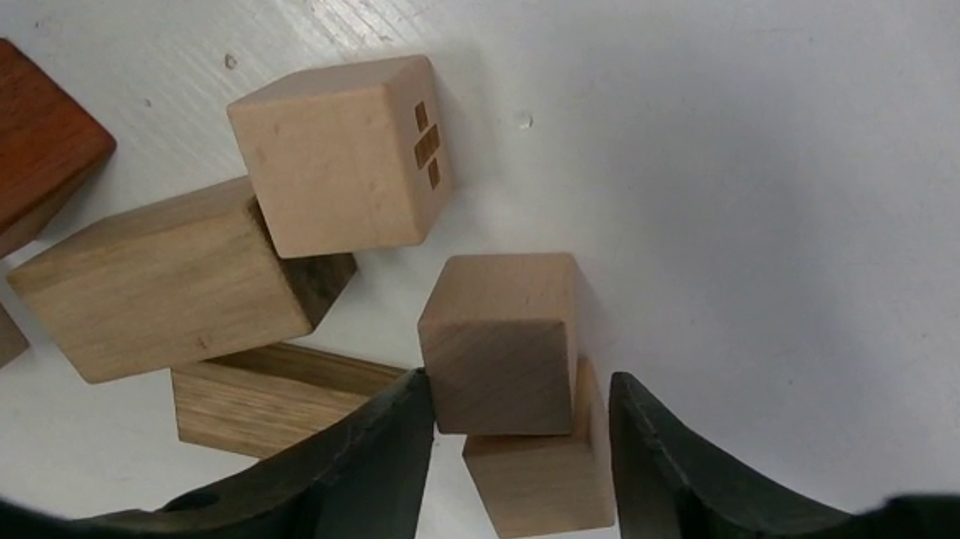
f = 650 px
Would you say the pale block at pixel x=343, y=149 is to the left of my fingertips? Return a boolean.
true
Holding the gripper in place, would the reddish wood block at pixel x=53, y=143 need a rightward shift to come in line with it? Return a boolean.
true
